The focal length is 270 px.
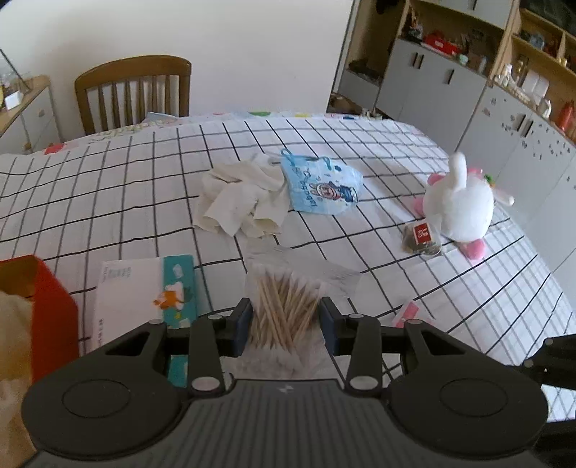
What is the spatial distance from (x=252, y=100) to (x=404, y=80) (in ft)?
5.424

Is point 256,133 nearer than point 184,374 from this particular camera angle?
No

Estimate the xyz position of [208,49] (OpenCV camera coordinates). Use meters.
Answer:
(-0.295, -0.729, 0.814)

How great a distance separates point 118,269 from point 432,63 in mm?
2423

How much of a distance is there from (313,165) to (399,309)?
20.1cm

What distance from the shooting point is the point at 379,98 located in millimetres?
2252

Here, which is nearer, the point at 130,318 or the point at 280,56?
the point at 130,318

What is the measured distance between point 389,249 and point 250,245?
14.8 centimetres

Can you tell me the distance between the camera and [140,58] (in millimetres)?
650

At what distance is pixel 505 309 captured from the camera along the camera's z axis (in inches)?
9.58

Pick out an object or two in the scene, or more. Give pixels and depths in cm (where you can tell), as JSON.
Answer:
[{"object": "wooden chair", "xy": [133, 90], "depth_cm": 76.2}, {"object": "blue printed pouch", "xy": [323, 187], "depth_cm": 31.8}, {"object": "red box", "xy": [50, 309]}, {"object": "checked tablecloth", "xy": [107, 187], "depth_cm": 27.1}, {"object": "pink packet", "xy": [413, 312], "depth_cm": 21.9}, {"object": "crumpled white cloth", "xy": [240, 202], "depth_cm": 26.4}]

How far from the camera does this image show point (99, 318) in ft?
0.507

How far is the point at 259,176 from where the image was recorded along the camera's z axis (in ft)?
0.959

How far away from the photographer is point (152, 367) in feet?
0.204

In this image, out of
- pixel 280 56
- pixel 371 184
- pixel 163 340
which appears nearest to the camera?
pixel 163 340

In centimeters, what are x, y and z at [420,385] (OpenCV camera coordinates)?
(3.2, 3.5, 5.2)

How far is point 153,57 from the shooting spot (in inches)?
26.02

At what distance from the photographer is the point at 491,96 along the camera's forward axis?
127.9 cm
